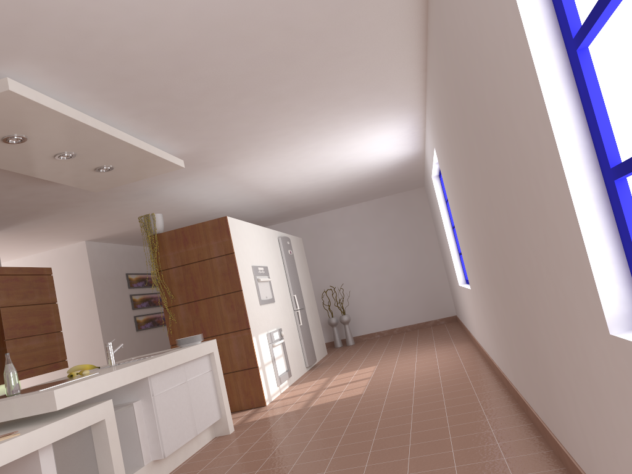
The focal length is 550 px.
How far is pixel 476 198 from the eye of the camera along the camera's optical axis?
321cm

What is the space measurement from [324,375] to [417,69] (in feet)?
13.1

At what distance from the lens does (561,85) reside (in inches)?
55.6

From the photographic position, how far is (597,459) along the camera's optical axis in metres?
1.80

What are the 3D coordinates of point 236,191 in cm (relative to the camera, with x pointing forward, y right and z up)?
(700, -102, 58)

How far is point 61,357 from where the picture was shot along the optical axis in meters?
6.33

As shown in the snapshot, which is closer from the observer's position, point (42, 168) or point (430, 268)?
point (42, 168)

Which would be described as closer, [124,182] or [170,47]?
[170,47]

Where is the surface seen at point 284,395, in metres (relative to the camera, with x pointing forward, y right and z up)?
(5.92, -0.34, -1.72)

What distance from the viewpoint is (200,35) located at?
3.02 metres

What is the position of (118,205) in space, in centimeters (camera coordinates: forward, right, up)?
(636, -230, 36)

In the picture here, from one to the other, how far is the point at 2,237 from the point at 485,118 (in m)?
6.29

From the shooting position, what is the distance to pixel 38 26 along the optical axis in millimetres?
2606

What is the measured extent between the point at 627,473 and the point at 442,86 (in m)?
2.62

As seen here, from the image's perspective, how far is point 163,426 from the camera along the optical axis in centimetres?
367

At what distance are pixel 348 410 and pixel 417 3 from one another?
3090 millimetres

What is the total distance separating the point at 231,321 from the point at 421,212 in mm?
5352

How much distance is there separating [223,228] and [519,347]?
357 centimetres

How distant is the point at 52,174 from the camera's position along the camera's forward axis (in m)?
4.32

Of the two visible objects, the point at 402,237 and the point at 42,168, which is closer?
the point at 42,168

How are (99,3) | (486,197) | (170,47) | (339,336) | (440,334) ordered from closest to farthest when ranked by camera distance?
1. (99,3)
2. (486,197)
3. (170,47)
4. (440,334)
5. (339,336)

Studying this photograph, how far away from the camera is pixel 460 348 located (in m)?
6.47

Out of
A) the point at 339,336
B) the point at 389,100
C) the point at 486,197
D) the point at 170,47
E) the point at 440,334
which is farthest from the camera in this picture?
the point at 339,336
